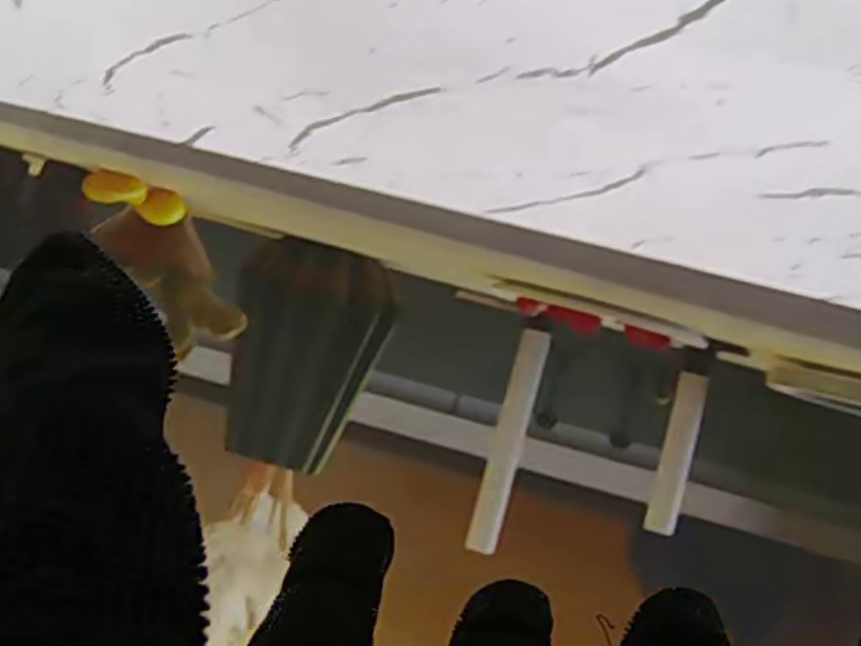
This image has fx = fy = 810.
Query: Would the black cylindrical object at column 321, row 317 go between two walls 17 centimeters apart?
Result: yes
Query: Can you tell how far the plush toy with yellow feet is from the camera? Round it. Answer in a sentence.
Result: The plush toy with yellow feet is at a depth of 67 centimeters.
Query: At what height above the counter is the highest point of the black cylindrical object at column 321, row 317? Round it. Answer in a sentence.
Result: Measured up from the counter, the highest point of the black cylindrical object at column 321, row 317 is at 14 centimeters.
